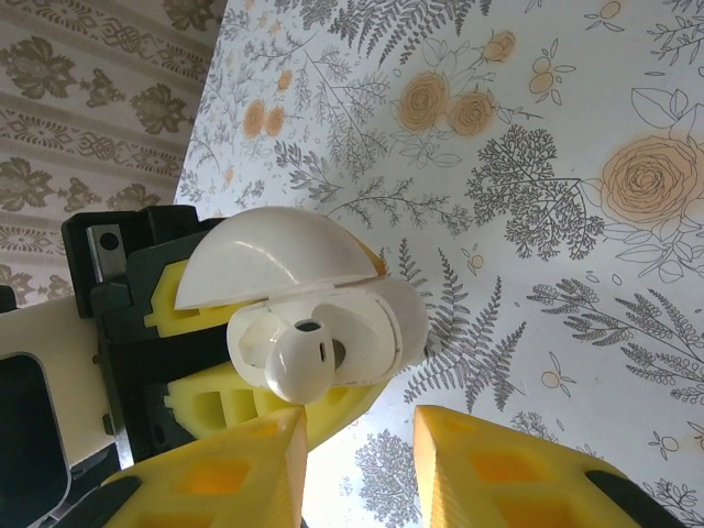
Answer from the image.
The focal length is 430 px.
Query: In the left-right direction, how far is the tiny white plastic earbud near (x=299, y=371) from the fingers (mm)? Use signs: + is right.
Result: -12
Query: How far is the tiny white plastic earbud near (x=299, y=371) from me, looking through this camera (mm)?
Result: 80
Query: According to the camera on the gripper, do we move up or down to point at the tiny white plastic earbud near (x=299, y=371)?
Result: up
